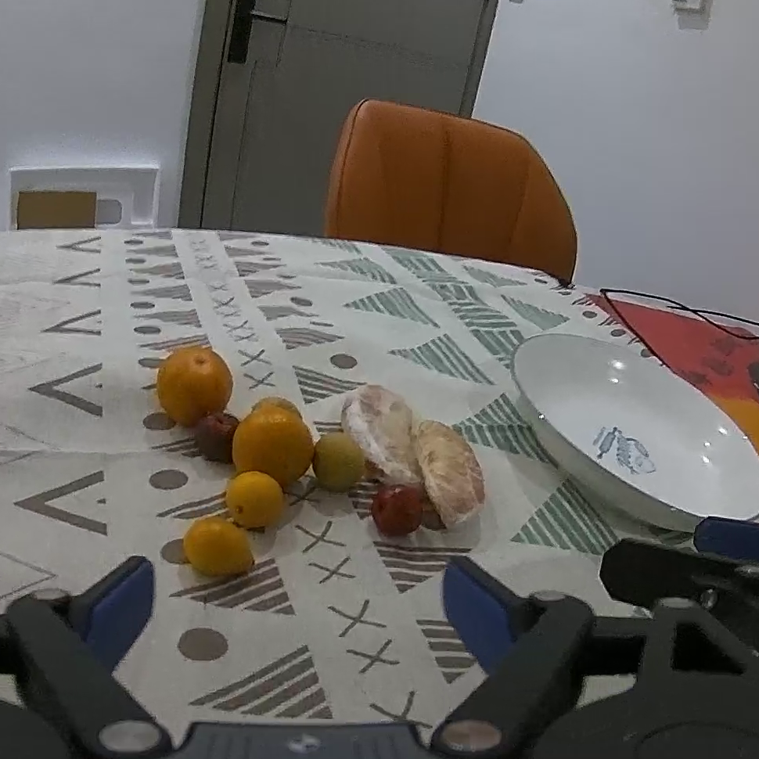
Q1. Tell me if the small red fruit near (396, 510) would slide into a 40 mm opening without touching the sides. True or false?
A1. true

Q2. How far is it from the small red fruit near (396, 510) over to the orange chair near (453, 190)? Answer in a sentence.
A2. The estimated distance from the orange chair to the small red fruit near (396, 510) is 766 mm.

Q3. Could you tell me whether the green fruit near (339, 461) would fit into a gap 10 mm wide? True or false?
A3. false

Q4. what is distance of the small red fruit near (396, 510) to the camera
Answer in a sentence.
A4. Relative to the camera, the small red fruit near (396, 510) sits at a depth of 256 mm.

Q5. Which is closest to the camera between the green fruit near (339, 461) and the orange chair? Answer in a sentence.
A5. Between the green fruit near (339, 461) and the orange chair, the lens is nearest to the green fruit.

